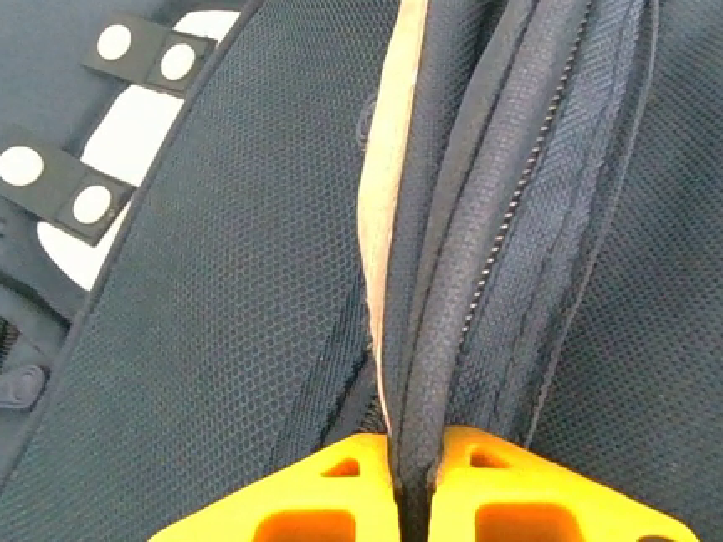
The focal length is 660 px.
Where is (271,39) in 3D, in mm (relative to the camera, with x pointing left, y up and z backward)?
(20, 51, -143)

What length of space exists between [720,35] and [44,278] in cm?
22.4

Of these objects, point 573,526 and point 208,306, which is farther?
point 208,306

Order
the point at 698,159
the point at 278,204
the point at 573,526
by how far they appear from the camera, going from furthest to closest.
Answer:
the point at 278,204, the point at 698,159, the point at 573,526

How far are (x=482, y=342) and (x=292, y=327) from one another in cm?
4.6

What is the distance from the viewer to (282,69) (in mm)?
140

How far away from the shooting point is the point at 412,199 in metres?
0.09

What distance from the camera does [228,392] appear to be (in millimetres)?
127

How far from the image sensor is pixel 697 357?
0.286 feet

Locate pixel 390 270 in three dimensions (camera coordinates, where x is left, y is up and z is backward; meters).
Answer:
(-0.004, 0.000, -0.089)

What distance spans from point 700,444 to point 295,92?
99 millimetres

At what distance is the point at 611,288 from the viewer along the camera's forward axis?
0.319 feet

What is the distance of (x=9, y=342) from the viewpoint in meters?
0.24

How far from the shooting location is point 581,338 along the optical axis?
0.10m

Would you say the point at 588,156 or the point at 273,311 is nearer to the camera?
the point at 588,156

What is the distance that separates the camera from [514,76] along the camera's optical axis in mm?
82

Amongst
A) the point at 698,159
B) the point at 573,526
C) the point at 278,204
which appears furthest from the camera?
the point at 278,204

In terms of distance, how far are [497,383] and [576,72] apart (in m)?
0.04

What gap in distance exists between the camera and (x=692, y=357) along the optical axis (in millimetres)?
88

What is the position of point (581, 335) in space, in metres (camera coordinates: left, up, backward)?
(-0.033, -0.010, -0.098)

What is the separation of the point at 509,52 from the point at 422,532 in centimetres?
6.0

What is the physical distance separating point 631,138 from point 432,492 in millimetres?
64

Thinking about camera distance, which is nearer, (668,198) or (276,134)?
(668,198)
